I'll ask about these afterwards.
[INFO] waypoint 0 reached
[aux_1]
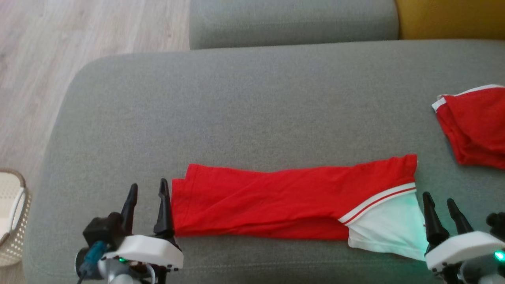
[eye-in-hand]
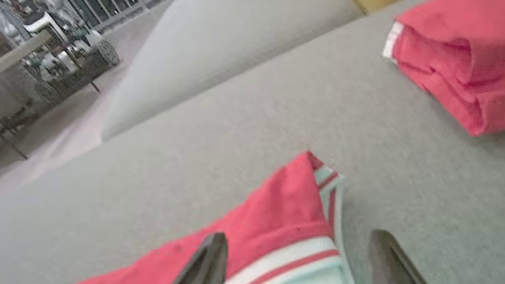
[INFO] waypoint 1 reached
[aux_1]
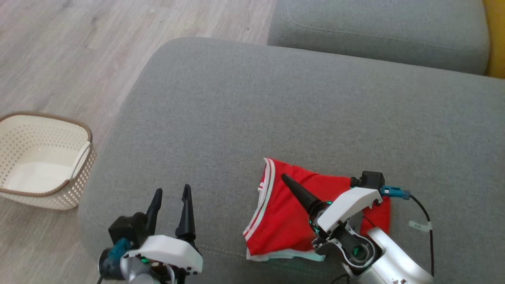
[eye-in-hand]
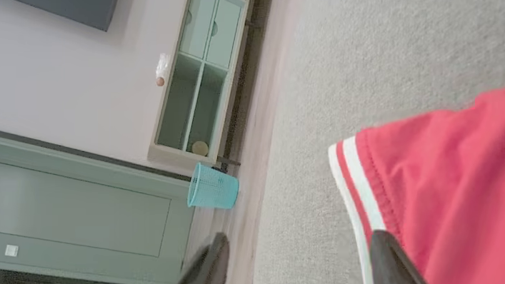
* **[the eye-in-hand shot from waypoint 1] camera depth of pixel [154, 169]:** 225.1cm
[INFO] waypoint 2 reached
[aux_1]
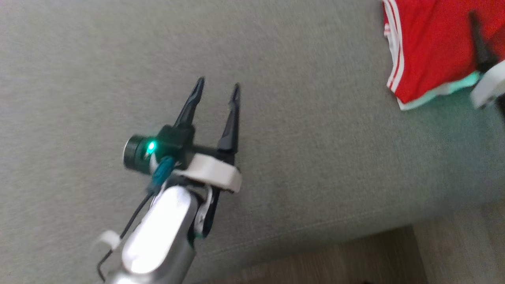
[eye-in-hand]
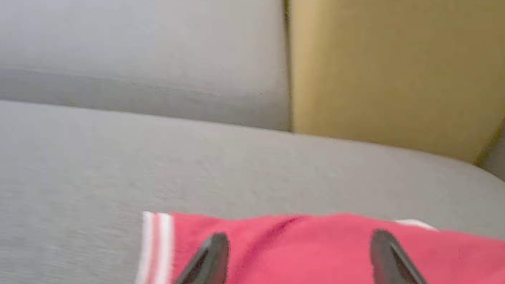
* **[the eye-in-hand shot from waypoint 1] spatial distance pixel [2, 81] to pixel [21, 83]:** 8.9cm
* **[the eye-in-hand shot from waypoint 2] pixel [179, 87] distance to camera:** 50.3cm
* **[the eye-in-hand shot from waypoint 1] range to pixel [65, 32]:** 233.4cm
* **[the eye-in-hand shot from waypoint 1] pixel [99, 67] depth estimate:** 234.2cm
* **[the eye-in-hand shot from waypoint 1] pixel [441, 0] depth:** 17.7cm
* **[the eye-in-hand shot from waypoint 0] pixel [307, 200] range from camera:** 17.7cm
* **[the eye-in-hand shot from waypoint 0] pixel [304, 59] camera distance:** 39.8cm
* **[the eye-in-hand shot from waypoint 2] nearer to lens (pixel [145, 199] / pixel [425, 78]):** pixel [145, 199]
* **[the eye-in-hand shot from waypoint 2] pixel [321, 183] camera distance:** 34.4cm
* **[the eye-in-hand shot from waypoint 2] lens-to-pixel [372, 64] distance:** 44.9cm
